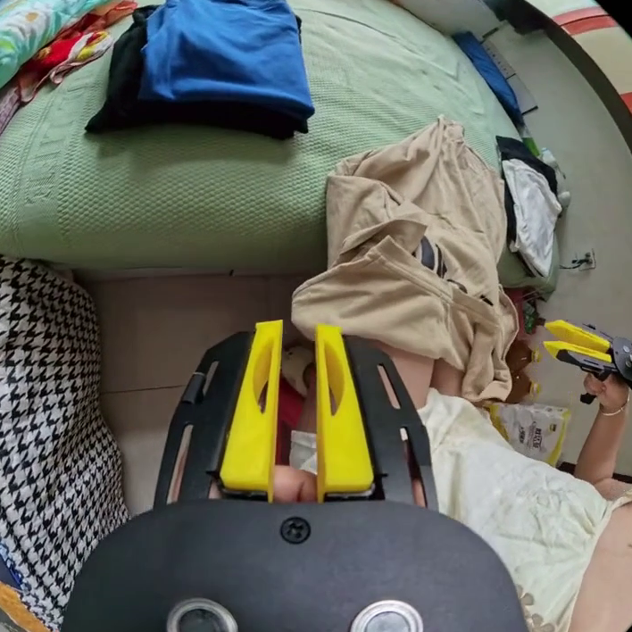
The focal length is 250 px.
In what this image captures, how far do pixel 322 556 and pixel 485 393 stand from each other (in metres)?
0.483

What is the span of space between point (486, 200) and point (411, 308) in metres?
0.477

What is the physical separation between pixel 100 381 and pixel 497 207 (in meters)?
1.213

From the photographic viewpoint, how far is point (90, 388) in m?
0.408

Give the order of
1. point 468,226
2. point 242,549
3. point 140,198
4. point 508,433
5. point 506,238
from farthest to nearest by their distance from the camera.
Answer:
point 508,433, point 506,238, point 468,226, point 140,198, point 242,549

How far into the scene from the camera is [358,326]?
30.5cm

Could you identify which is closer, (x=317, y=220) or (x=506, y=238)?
(x=317, y=220)

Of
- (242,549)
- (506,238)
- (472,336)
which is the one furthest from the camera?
(506,238)

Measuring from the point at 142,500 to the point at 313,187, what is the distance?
0.962 metres

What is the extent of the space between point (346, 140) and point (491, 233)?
421 millimetres

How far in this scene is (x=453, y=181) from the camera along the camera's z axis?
474mm

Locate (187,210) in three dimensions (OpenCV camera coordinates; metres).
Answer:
(-0.159, -0.137, 0.276)

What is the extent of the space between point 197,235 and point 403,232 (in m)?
0.268

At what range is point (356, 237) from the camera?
317 millimetres

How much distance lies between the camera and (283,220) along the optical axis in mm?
341

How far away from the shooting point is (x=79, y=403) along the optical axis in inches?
13.23

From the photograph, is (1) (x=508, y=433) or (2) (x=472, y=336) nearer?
(2) (x=472, y=336)

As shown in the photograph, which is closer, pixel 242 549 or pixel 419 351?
pixel 242 549

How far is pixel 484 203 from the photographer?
0.521 m

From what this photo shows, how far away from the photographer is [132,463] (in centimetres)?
54.0

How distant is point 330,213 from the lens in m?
0.344

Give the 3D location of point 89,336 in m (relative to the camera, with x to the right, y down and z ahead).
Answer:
(-0.525, 0.034, 0.432)

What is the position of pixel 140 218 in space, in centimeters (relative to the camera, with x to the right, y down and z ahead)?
(-21.4, -12.7, 25.2)
